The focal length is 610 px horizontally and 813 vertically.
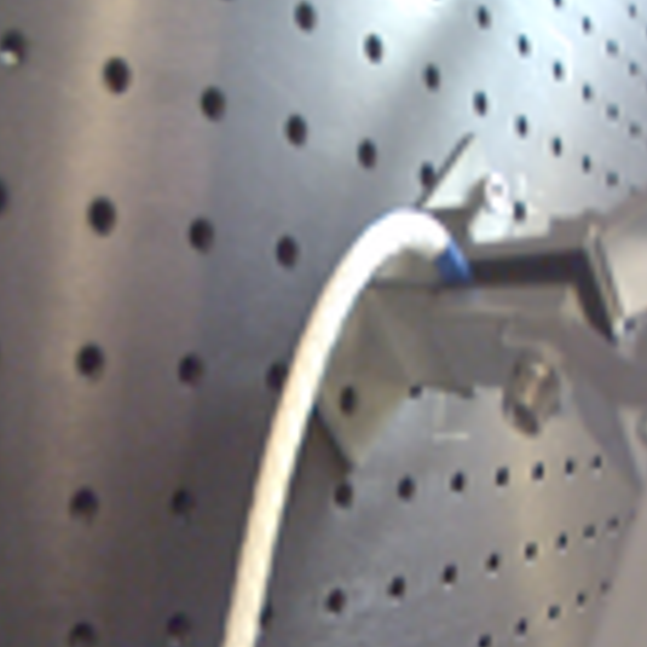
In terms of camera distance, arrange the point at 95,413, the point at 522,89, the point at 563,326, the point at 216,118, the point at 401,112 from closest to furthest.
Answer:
1. the point at 563,326
2. the point at 95,413
3. the point at 216,118
4. the point at 401,112
5. the point at 522,89

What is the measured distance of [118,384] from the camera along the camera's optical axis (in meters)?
0.132

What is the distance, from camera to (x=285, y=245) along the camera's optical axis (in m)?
0.174

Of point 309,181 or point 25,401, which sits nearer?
point 25,401

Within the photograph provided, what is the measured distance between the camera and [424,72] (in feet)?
0.634

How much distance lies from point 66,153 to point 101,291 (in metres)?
0.024

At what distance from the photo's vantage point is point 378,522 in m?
0.179

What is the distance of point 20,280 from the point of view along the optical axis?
4.63 inches

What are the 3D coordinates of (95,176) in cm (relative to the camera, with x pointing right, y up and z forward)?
(-5.0, 2.4, 12.6)

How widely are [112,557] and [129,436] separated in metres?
0.022

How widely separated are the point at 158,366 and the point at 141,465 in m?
0.018

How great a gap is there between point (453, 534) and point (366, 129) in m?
0.105

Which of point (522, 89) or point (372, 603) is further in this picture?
point (522, 89)

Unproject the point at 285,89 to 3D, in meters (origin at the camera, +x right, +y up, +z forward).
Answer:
(-0.010, 0.046, 0.154)

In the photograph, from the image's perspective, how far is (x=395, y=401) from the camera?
17.7cm

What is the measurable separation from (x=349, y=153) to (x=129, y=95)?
2.50 inches

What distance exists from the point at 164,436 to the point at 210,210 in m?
0.042

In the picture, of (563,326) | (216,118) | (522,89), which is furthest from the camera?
(522,89)

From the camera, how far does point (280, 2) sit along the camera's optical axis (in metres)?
0.152

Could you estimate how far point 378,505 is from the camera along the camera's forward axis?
179mm

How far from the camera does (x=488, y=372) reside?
126 mm

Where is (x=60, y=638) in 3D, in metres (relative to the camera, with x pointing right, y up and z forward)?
(-0.060, -0.055, 0.124)
